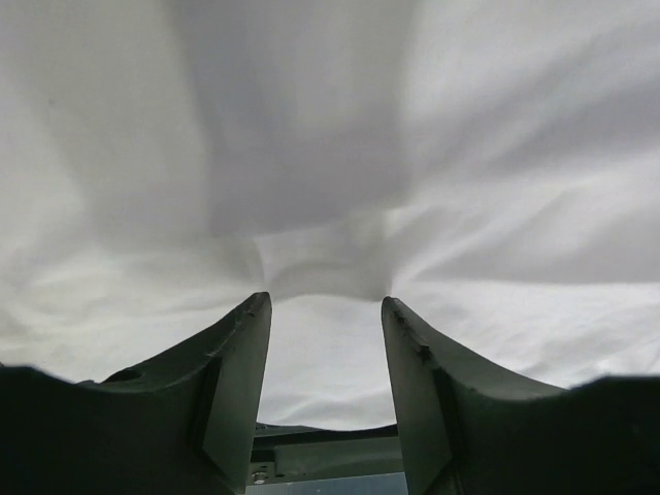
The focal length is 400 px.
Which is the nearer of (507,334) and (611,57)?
(611,57)

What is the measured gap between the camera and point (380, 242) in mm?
152

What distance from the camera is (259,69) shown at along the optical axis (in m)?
0.100

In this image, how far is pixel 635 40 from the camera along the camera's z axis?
10.3 cm

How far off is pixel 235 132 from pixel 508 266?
12.4cm

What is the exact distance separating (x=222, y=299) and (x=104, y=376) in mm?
100

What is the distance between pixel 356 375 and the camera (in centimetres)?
24.3

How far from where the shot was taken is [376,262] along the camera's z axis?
161mm

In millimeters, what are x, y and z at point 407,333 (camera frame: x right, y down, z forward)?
(20, 21, 105)

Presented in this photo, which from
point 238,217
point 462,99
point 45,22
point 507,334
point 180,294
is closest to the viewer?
point 45,22

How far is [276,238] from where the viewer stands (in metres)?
0.145

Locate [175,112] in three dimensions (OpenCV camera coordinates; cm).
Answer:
(-4.1, -3.7, 10.6)

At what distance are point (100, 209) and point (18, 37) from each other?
5.2 centimetres

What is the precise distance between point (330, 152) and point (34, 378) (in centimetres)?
9.8

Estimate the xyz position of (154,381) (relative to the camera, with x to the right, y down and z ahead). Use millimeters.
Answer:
(-29, 21, 66)

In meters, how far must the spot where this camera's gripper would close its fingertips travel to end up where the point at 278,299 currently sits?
0.032

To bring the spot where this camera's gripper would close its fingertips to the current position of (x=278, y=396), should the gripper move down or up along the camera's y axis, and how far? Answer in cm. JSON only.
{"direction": "down", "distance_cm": 7.4}

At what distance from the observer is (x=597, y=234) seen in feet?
0.521

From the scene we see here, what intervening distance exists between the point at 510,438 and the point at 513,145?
3.89 inches

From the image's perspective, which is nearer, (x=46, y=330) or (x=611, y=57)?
(x=611, y=57)

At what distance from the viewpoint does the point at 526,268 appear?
17.2cm

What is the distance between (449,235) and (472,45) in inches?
2.78

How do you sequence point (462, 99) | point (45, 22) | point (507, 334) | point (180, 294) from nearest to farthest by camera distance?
point (45, 22)
point (462, 99)
point (180, 294)
point (507, 334)

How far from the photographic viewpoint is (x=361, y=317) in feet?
0.622

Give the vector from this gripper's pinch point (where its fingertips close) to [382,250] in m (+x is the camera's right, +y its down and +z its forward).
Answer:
(0.021, -0.020, 0.006)

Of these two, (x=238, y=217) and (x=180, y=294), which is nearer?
(x=238, y=217)

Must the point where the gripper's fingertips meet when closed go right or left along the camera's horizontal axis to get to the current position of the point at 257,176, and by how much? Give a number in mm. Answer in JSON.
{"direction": "left", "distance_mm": 21}
